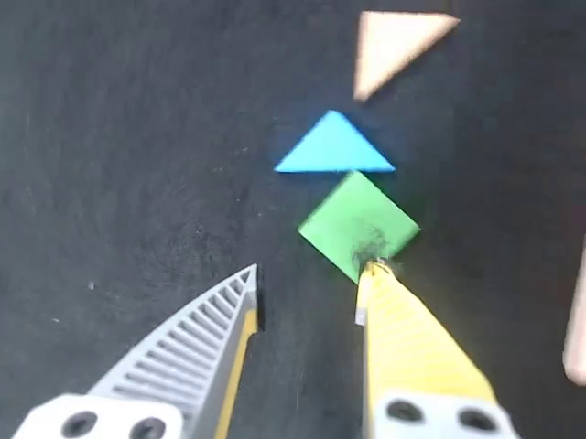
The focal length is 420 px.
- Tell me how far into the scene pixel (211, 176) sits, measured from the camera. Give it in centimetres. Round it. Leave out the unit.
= 18
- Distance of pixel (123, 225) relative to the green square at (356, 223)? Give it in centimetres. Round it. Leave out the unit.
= 10
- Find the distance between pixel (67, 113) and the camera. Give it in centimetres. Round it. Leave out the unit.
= 18
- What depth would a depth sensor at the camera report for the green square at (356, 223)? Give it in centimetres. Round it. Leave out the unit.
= 17
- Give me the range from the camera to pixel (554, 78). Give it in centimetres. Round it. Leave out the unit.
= 17
